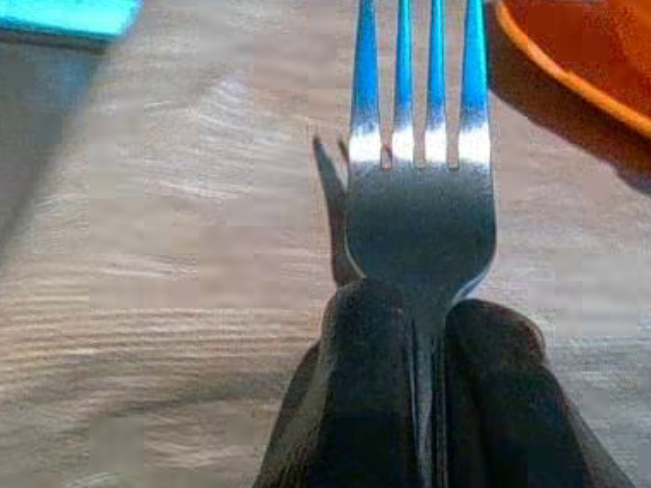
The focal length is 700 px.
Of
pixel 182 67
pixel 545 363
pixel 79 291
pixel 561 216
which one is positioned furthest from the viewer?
pixel 182 67

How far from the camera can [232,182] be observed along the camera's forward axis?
0.15 meters

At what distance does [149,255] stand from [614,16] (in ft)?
0.54

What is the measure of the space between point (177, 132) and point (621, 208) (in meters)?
0.11

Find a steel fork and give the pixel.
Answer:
(413,161)

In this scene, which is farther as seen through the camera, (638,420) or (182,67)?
(182,67)

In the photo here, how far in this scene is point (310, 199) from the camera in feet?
0.48

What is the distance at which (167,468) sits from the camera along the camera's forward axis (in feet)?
0.43

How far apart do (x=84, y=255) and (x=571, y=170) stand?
4.75 inches

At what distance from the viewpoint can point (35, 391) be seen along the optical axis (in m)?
0.12

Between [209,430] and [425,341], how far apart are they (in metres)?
0.05

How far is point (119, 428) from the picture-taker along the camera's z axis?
0.407 feet

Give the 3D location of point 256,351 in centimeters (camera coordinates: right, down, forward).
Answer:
(-1.2, 1.9, 12.2)

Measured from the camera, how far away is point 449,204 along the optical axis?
4.92 inches

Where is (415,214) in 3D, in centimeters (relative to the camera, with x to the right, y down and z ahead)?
(1.7, -0.5, 12.5)

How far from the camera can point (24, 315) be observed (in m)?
0.12

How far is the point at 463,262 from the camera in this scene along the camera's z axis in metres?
0.12

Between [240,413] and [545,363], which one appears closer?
[545,363]
